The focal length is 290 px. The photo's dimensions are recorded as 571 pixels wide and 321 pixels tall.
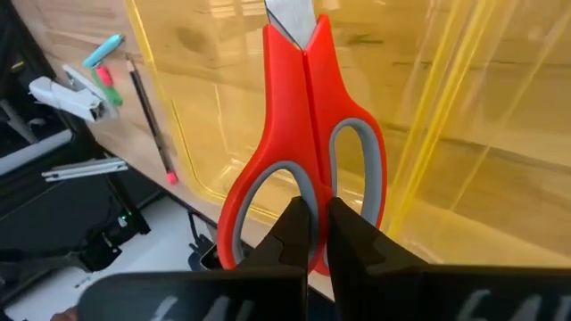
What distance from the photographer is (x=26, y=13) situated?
0.419 meters

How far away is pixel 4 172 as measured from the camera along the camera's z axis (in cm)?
49.9

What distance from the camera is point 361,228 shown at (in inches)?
3.06

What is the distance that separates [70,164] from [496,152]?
2.226 ft

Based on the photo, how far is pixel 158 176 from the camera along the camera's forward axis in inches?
17.56

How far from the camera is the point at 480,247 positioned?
151mm

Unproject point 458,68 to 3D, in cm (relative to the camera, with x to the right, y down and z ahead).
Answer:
(6.5, -3.6, 11.3)

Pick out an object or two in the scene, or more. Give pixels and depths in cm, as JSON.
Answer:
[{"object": "red-handled scissors", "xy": [303, 134], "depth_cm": 9.8}]

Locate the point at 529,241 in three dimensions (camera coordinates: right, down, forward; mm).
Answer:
(109, 37, 132)

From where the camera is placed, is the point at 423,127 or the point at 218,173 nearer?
the point at 423,127

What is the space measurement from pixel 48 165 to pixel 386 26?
652 mm

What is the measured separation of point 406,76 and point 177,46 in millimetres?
177

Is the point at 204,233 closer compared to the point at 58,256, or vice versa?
the point at 204,233

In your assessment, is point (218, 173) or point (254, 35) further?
point (218, 173)

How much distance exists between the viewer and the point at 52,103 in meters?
0.397

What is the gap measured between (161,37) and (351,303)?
0.794ft

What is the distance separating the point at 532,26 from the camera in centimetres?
9.3

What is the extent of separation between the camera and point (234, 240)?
9.5 cm
